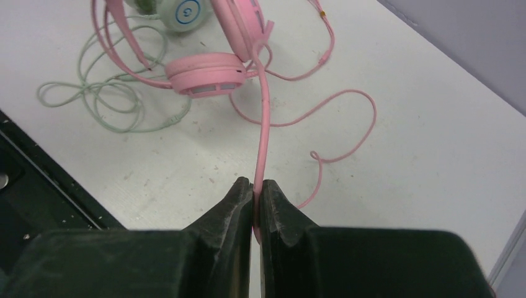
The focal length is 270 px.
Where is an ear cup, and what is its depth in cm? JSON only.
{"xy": [205, 74], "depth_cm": 32.7}
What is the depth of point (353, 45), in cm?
57.7
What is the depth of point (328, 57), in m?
0.565
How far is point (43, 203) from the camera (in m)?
0.453
